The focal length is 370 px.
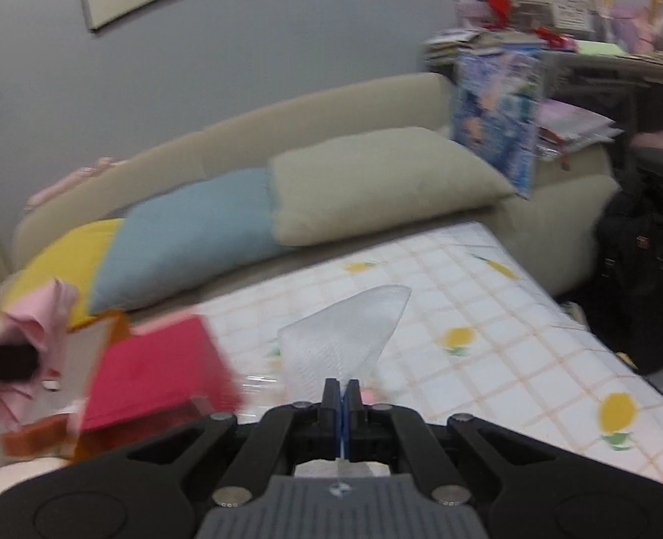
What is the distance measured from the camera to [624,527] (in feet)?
0.111

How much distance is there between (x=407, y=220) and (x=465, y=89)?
448 mm

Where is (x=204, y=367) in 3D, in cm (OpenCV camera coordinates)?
(-9.9, 7.4, 27.1)

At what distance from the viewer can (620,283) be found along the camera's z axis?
587mm

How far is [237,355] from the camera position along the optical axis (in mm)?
457

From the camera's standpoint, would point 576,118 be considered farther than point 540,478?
Yes

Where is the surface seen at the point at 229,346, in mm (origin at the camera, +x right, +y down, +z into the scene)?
(-137, 101, 478)

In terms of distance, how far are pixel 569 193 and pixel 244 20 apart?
1274 mm

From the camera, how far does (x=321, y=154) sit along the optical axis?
0.796 meters

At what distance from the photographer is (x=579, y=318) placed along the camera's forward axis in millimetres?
731

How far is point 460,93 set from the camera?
0.843m

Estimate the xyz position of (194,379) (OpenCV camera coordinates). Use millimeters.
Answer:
(-99, 78, 248)

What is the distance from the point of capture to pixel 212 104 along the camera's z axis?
130.6 cm

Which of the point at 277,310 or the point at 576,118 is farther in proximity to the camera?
the point at 576,118

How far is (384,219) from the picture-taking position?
2.080 feet

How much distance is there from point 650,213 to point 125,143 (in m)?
1.752

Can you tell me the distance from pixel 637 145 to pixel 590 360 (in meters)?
1.150

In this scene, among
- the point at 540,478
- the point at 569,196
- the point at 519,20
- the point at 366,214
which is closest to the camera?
the point at 540,478

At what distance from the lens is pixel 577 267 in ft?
2.422

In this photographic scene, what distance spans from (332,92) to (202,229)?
88.1 centimetres

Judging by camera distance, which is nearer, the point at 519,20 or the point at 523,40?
the point at 523,40

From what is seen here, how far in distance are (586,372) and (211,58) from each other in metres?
1.496

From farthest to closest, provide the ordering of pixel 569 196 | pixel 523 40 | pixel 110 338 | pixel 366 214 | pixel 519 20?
pixel 519 20 > pixel 523 40 > pixel 569 196 > pixel 366 214 > pixel 110 338
